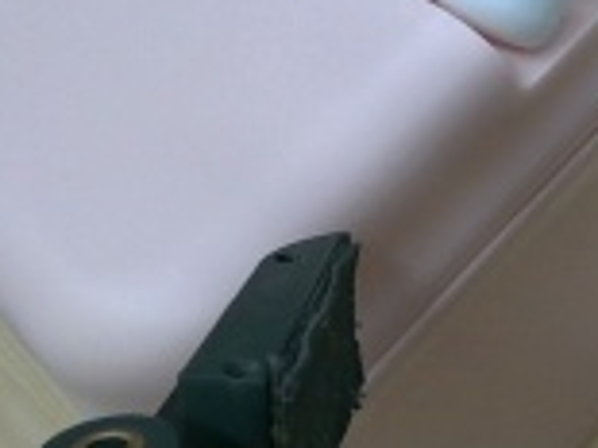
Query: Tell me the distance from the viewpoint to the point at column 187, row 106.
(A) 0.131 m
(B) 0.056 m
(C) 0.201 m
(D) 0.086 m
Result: A
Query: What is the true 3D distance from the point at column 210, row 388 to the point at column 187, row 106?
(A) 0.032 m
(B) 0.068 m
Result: B
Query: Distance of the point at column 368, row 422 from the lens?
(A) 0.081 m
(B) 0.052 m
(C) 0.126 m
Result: C
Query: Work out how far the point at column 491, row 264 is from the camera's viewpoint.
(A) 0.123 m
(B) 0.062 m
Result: A
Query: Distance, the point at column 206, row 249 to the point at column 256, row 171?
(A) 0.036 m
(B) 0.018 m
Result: B
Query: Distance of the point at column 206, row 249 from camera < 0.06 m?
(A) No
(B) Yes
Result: A
